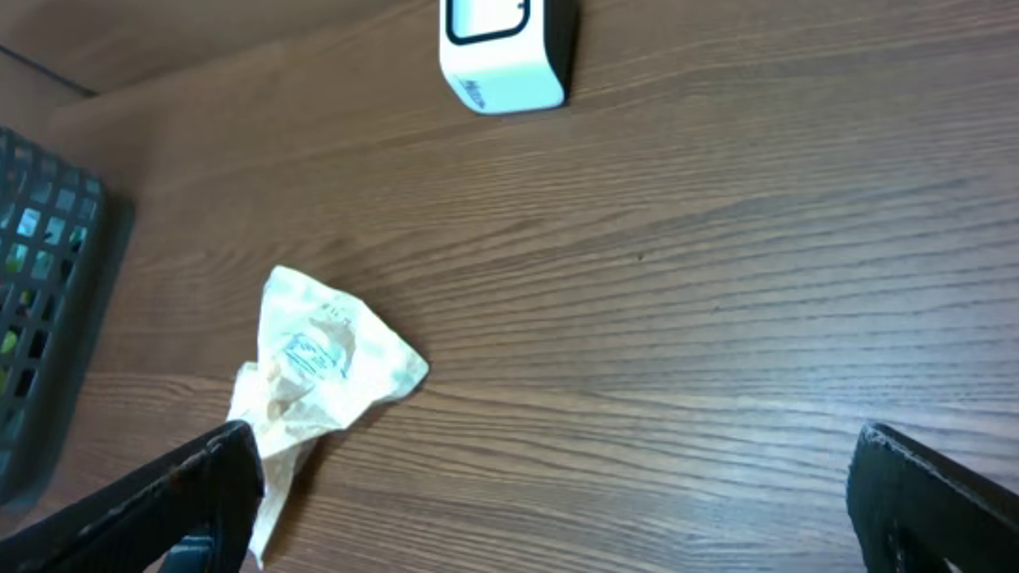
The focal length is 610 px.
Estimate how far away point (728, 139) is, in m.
0.398
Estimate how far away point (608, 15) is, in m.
0.484
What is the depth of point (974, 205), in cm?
32.1
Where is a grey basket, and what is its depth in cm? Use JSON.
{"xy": [40, 224], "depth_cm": 58.5}
